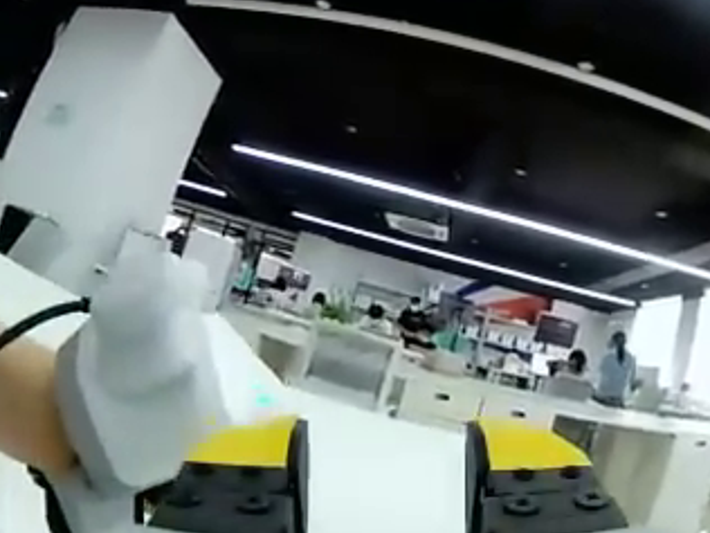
depth from camera for the spot at pixel (25, 257)
(A) 4 ft
(B) 6 ft
(B) 6 ft

Which is farther from the spot the photo was taken from, the spot at pixel (259, 133) or the spot at pixel (349, 91)?
(A) the spot at pixel (349, 91)
(B) the spot at pixel (259, 133)
(B) the spot at pixel (259, 133)

The spot at pixel (216, 183) or the spot at pixel (580, 187), which one's closer?
(A) the spot at pixel (216, 183)
(B) the spot at pixel (580, 187)
(B) the spot at pixel (580, 187)

